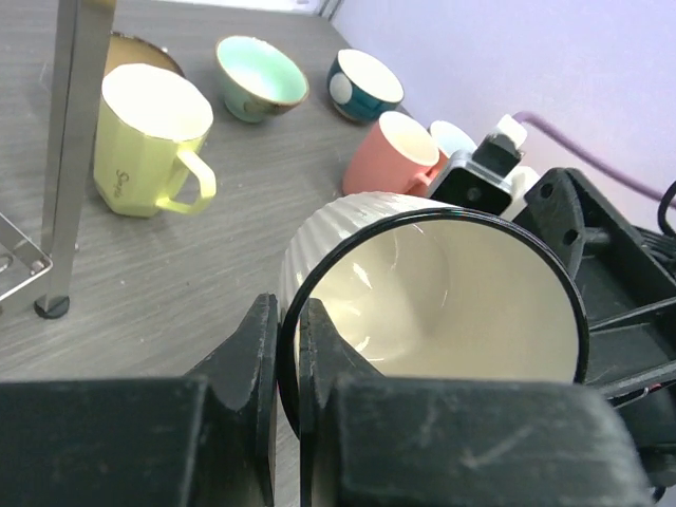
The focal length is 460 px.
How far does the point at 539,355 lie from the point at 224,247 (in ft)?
1.091

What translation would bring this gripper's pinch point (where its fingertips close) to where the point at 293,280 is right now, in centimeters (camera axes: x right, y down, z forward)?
(0.4, -1.1, -1.5)

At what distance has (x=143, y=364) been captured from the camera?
1.081 ft

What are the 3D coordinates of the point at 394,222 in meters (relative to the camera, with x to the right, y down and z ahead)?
(0.015, -0.008, 0.122)

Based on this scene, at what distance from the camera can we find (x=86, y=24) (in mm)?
166

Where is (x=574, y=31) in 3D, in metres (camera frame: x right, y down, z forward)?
(0.320, -0.303, 0.652)

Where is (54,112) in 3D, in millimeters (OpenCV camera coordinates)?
(-128, -64, 194)

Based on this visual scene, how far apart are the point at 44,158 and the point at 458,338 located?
0.386 metres

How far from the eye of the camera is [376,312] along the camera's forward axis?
0.189m

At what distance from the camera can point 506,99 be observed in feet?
2.393

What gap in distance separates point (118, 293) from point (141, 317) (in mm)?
27

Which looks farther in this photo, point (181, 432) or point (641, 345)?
point (641, 345)

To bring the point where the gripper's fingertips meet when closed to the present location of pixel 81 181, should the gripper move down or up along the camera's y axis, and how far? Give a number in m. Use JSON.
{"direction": "up", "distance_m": 0.058}

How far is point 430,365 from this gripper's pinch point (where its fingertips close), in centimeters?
6.6

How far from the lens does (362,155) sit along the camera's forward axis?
1.750 ft

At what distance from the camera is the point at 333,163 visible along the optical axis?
1.974ft

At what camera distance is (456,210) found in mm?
124

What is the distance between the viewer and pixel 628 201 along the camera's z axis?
0.662 metres

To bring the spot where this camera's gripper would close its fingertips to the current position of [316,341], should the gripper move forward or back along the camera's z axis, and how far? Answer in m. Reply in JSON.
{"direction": "back", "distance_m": 0.044}

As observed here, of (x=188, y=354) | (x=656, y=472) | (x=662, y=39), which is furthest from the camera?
(x=662, y=39)

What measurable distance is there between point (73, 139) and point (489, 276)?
19.2 cm

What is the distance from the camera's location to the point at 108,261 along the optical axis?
1.181ft

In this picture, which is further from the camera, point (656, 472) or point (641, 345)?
point (656, 472)

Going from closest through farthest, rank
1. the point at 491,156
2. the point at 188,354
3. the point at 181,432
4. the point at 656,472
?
the point at 181,432
the point at 491,156
the point at 188,354
the point at 656,472

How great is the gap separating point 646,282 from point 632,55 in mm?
558

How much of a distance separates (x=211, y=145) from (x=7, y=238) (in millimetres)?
266

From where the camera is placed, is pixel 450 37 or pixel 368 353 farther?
pixel 450 37
